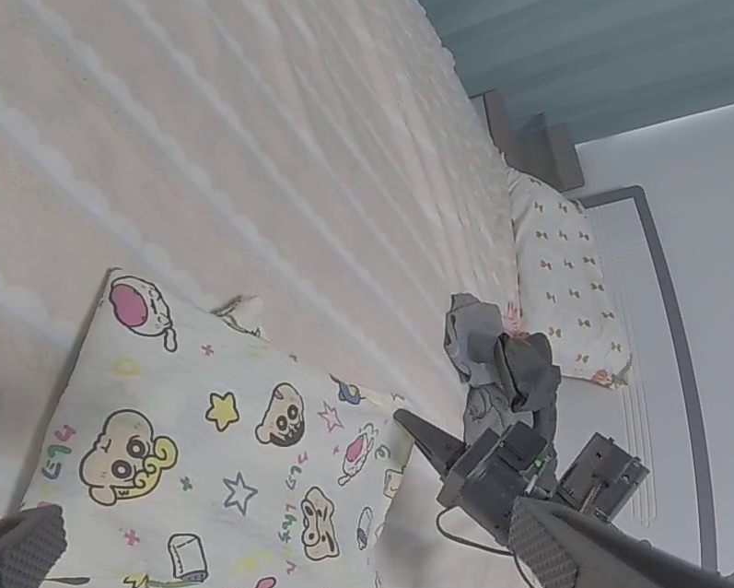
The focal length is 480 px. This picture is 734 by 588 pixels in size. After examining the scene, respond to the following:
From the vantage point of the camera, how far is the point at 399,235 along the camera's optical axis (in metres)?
0.641

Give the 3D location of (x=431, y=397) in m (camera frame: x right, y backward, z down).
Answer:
(0.088, -0.641, 0.139)

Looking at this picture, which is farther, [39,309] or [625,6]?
[625,6]

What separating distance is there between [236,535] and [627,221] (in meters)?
1.765

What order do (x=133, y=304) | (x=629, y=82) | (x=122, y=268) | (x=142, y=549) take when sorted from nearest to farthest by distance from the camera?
(x=142, y=549), (x=133, y=304), (x=122, y=268), (x=629, y=82)

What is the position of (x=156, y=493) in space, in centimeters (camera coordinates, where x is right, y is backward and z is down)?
(-9.7, -20.2, 9.6)

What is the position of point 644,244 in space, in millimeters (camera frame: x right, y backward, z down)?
(964, -1565, -162)

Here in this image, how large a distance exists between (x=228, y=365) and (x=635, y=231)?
5.606 ft

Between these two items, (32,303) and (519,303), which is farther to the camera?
(519,303)

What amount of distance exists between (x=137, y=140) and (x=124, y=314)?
129 millimetres

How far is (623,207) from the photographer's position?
1.667 meters

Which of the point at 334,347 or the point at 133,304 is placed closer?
the point at 133,304

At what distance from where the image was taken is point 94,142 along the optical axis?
25.0 centimetres

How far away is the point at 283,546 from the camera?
0.272m

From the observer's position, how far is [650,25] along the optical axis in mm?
1409

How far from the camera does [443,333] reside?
0.731 meters

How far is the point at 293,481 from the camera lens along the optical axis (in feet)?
0.974

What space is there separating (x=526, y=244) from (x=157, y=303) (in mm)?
1286

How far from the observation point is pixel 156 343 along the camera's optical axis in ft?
0.751

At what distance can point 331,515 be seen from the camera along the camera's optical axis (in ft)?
1.062

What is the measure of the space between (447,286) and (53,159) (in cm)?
63.9

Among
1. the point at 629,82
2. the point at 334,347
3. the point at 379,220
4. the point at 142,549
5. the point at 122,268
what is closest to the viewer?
the point at 142,549

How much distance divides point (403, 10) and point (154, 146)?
2.937 feet
